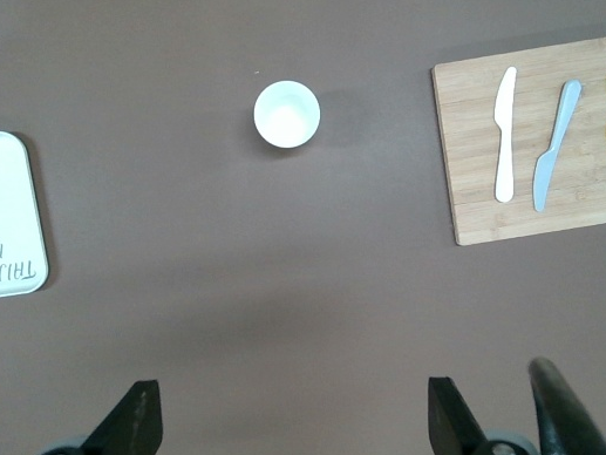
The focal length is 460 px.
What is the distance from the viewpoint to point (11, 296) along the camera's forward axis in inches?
25.39

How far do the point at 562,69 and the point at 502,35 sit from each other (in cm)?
8.8

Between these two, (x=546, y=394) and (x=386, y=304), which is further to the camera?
(x=386, y=304)

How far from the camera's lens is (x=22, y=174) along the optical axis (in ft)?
2.047

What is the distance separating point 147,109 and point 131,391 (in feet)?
1.764

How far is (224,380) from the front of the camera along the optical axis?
2.090ft

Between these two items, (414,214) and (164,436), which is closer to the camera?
(414,214)

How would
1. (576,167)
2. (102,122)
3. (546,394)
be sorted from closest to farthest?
(546,394) → (576,167) → (102,122)

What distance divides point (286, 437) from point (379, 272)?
26.7 centimetres

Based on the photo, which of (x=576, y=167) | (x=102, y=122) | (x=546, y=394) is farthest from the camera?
(x=102, y=122)

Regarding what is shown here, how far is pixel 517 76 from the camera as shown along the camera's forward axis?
0.567 m

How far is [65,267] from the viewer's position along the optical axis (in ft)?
2.091

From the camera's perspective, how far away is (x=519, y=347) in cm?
60.8

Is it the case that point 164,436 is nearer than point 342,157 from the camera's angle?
No

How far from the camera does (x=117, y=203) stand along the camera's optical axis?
2.053 ft

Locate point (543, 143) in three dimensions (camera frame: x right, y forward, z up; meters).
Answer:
(0.313, 0.572, 0.109)

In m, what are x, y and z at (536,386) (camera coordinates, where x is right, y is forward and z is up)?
(0.063, 0.120, -0.043)

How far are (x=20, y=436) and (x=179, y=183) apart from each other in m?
0.428

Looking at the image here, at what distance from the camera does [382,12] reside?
584 mm

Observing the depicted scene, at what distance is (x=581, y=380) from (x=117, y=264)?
25.92 inches

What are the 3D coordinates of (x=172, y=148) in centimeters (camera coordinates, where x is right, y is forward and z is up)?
(-17.4, 61.6, 10.7)

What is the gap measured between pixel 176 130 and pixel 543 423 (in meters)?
0.582

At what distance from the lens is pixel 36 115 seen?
622mm
